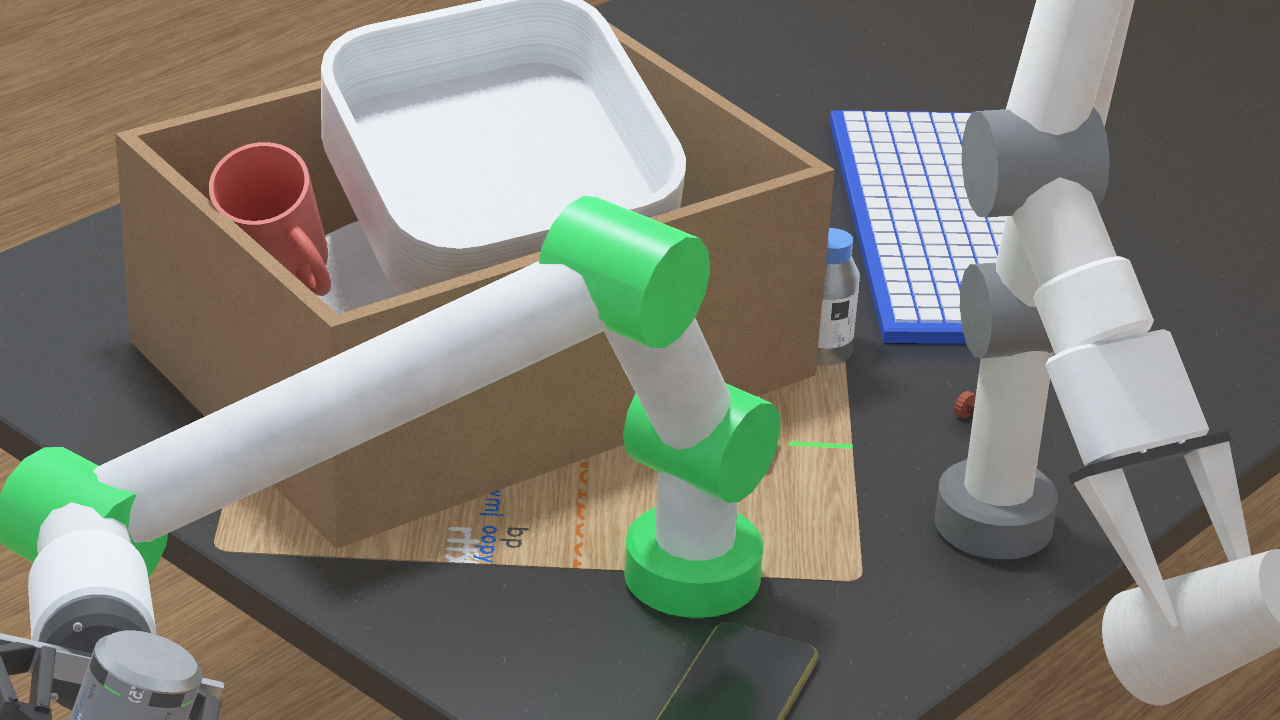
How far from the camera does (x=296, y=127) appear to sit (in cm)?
191.6

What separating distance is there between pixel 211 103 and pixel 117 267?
171.4cm

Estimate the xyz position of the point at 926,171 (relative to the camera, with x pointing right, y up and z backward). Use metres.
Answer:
(0.235, 0.155, -2.178)

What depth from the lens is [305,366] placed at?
168.7cm

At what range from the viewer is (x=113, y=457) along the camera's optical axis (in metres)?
1.807

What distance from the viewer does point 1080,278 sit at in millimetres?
1449

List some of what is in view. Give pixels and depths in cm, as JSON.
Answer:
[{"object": "cup", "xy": [1205, 633], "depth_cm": 141.2}, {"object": "keyboard", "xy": [913, 218], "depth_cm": 210.4}]

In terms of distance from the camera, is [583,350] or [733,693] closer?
[733,693]

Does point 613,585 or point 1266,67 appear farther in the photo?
point 1266,67

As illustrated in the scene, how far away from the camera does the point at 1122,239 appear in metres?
2.125

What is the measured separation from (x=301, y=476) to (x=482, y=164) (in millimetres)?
274

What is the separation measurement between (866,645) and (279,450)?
408 mm

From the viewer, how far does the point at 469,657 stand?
164.1cm

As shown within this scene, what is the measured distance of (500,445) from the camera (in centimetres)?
177.3

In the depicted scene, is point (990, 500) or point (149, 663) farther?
point (990, 500)

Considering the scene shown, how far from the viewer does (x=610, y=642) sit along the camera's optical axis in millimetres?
1660

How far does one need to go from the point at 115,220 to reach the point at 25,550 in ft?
2.009

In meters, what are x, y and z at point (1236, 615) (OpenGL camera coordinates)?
(0.314, -0.135, -1.397)
